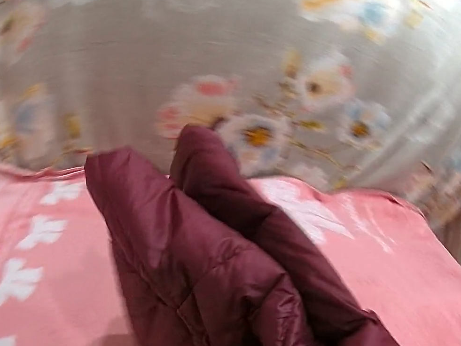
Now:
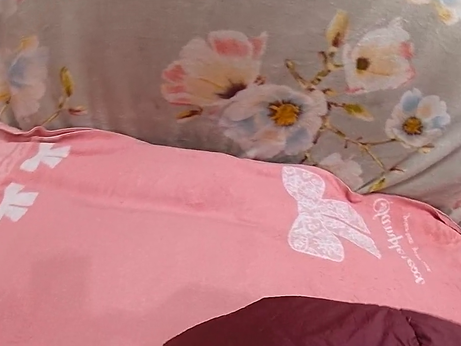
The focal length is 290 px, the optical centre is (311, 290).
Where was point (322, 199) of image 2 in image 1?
[298, 201]
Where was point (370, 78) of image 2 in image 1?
[319, 97]
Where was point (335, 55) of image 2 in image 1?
[291, 84]
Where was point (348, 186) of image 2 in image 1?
[317, 189]
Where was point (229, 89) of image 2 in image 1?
[212, 122]
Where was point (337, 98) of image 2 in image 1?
[296, 117]
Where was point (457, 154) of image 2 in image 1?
[402, 146]
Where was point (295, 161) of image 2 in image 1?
[270, 174]
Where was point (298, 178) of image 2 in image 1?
[275, 188]
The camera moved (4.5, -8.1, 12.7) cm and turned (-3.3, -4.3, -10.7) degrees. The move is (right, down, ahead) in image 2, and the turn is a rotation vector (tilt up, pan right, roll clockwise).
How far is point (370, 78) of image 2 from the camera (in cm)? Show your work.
Match in image 1: (319, 97)
Lens distortion: too large to triangulate
Estimated depth: about 46.2 cm
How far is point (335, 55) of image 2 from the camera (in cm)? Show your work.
Match in image 1: (291, 84)
Lens distortion: too large to triangulate
Estimated depth: about 40.6 cm
